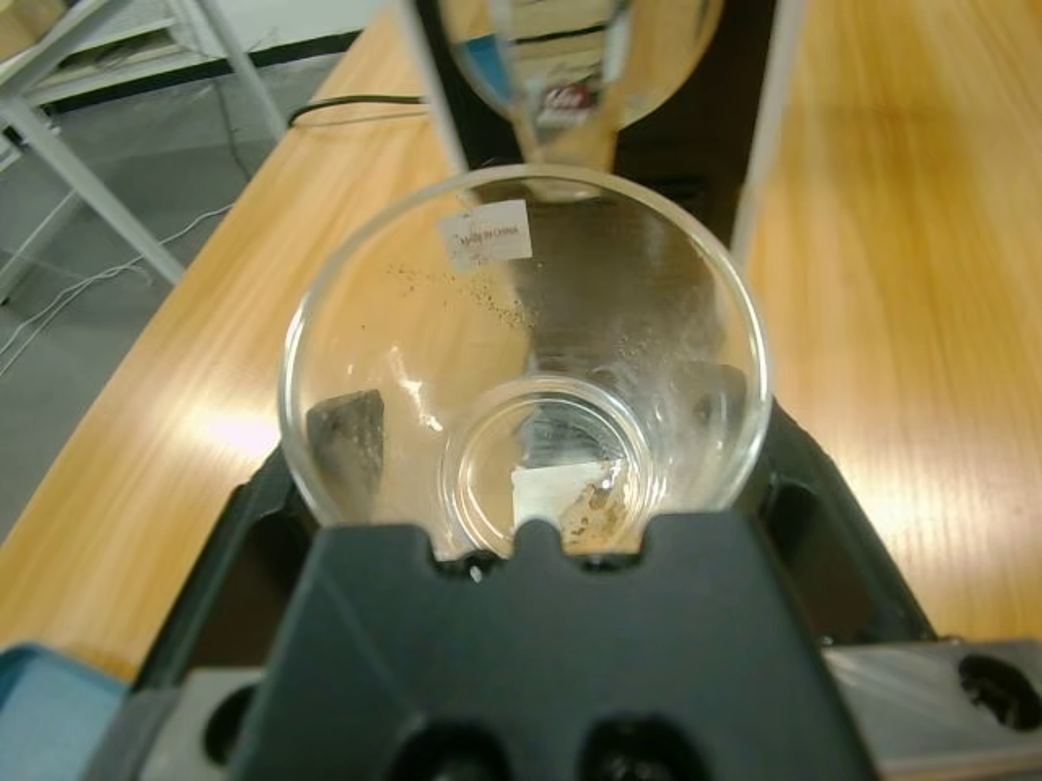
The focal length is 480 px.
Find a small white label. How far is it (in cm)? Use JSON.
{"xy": [485, 235], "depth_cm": 10.9}
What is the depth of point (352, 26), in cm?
243.6
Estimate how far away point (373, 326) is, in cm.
10.7
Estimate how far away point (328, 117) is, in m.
0.476
